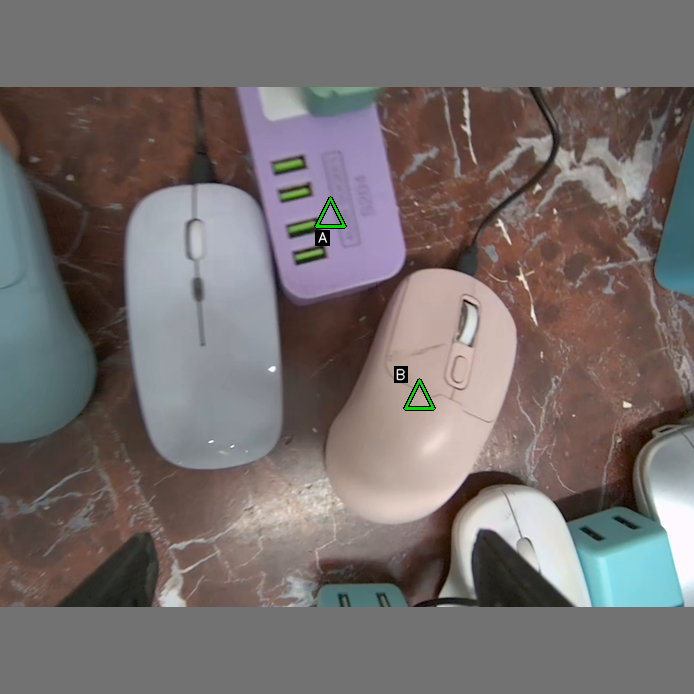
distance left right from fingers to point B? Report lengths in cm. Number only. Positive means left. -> -4.1
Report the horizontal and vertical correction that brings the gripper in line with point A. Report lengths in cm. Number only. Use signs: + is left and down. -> (-0.6, -7.0)
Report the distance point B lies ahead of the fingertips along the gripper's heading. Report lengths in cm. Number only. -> 5.3
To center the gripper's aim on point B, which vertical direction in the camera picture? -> up
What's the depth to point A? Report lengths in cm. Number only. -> 13.4
